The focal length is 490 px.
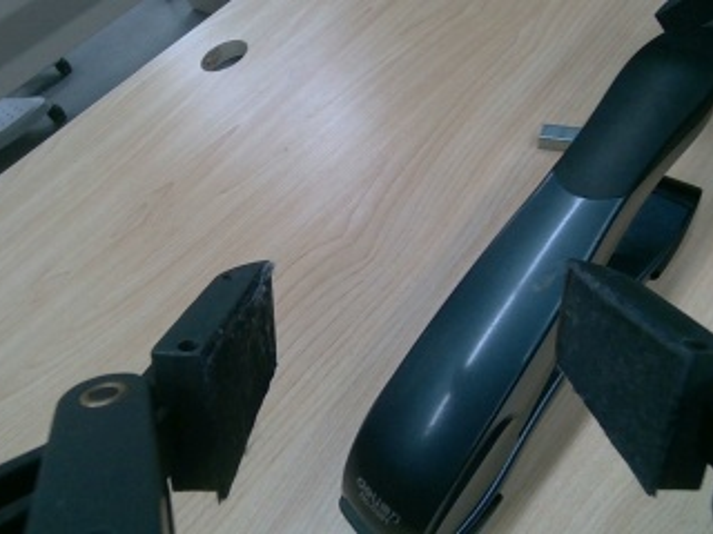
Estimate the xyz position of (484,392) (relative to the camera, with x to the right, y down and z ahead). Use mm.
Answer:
(43, 42, 160)

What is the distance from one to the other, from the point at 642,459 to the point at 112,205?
0.40 metres

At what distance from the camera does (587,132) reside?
174mm

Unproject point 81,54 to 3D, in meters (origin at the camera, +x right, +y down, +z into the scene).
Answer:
(-1.095, -0.848, 1.940)

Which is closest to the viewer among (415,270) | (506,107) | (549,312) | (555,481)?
(549,312)

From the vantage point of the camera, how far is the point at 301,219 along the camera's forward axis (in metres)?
0.33

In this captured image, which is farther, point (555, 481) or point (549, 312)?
point (555, 481)

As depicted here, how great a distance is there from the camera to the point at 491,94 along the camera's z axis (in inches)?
13.50

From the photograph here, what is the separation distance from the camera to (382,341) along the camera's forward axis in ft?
0.85

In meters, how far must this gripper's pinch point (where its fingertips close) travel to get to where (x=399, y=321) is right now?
0.15

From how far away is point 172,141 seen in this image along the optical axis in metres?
0.42

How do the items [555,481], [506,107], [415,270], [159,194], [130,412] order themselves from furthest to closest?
[159,194] > [506,107] > [415,270] > [555,481] > [130,412]

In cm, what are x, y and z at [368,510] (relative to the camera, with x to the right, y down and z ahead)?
(0.4, 8.6, 17.1)

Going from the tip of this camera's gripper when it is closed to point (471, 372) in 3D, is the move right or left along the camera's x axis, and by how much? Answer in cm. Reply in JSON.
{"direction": "right", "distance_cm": 2.6}

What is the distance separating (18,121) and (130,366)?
1723mm

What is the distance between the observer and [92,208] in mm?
393

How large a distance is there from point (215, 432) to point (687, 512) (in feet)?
0.65

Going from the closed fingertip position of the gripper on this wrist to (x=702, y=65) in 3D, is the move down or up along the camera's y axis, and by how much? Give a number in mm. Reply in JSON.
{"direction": "up", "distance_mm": 81}

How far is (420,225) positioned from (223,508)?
18.5cm

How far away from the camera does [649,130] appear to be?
0.17 m

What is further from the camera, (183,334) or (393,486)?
(393,486)

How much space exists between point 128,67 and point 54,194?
5.349 feet

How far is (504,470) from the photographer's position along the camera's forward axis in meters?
0.20

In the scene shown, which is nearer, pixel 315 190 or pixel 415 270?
pixel 415 270

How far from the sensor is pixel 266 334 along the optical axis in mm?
98

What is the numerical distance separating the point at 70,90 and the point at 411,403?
2084 millimetres

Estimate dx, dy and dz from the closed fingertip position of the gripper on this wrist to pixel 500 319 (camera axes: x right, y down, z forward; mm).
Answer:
(36, 10, 50)
